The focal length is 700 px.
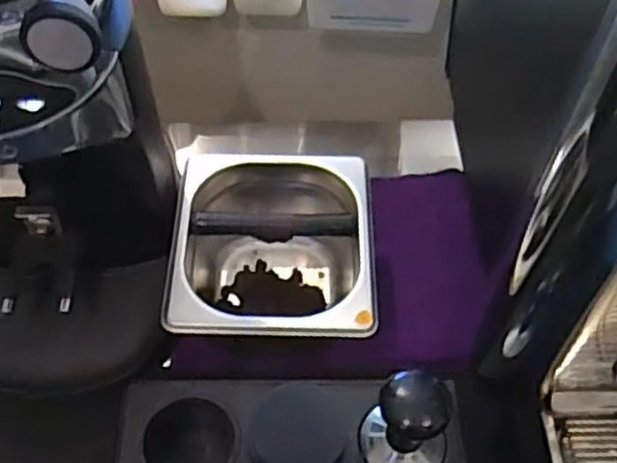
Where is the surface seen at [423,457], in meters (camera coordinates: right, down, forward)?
(0.079, 0.156, 0.486)

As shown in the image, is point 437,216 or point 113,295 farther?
point 437,216

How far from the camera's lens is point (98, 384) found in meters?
0.570

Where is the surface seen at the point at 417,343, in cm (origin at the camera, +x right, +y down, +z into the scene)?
(9.7, 10.0, 62.9)

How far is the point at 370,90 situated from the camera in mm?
850

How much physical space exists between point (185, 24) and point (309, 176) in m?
0.274

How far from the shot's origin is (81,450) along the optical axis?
1.824 feet

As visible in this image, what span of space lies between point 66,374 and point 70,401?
2.2cm

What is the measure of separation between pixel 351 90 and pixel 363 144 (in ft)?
0.275

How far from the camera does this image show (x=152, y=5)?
2.405 feet

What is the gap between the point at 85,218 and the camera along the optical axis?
564 mm

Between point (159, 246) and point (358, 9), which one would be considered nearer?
point (159, 246)

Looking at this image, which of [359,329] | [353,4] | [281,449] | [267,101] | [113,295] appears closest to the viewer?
[281,449]

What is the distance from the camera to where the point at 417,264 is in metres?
0.679

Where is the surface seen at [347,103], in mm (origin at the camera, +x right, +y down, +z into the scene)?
(47, -156, 865)

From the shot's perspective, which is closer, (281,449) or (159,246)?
(281,449)

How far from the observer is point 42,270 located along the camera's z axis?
0.555 m

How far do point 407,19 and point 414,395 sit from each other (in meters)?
0.404

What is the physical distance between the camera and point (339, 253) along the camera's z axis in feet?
2.179

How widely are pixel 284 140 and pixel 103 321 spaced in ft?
1.382

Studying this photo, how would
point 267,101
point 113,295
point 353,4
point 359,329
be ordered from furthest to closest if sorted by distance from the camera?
point 267,101 > point 353,4 > point 113,295 > point 359,329

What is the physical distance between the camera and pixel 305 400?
48.3 cm

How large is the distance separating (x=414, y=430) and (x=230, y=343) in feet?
0.707
